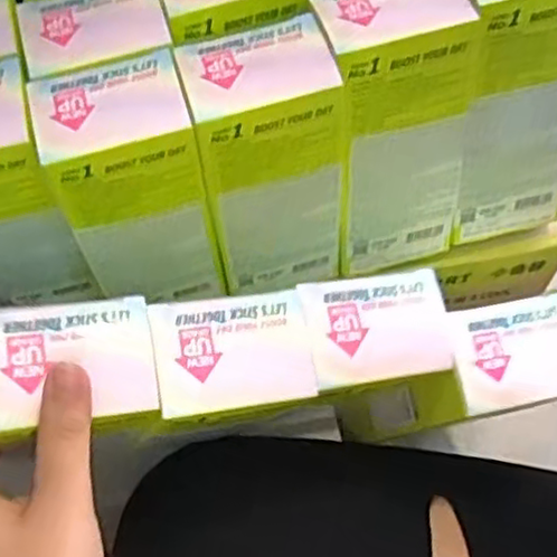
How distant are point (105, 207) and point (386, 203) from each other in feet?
0.533

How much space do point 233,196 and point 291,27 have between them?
0.286 ft

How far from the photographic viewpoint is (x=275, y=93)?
0.354 metres

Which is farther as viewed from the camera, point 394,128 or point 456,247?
point 456,247

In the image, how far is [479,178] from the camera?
1.492 feet

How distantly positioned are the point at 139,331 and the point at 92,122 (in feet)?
0.325

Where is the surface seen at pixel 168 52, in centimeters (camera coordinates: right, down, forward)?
(-5.3, -10.8, 37.2)

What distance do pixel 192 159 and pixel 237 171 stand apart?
0.028 m

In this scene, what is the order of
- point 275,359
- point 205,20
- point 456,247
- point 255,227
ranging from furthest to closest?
1. point 456,247
2. point 255,227
3. point 205,20
4. point 275,359

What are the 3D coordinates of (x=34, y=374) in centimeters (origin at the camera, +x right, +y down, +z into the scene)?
(-9.9, 3.9, 30.7)

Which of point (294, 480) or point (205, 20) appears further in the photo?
point (294, 480)

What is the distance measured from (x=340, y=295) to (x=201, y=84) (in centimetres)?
11.6

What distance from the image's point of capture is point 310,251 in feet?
1.532

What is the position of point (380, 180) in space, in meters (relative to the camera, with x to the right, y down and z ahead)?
(0.056, -0.054, 0.430)

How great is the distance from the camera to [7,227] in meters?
0.400

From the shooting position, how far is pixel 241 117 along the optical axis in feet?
1.160

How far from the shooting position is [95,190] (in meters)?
0.366

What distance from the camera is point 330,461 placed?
498mm

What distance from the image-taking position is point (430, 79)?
1.262ft

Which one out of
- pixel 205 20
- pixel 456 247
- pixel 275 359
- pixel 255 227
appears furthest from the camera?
pixel 456 247

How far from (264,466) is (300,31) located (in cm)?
26.9

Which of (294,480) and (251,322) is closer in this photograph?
(251,322)

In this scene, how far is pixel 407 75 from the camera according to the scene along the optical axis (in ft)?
1.241
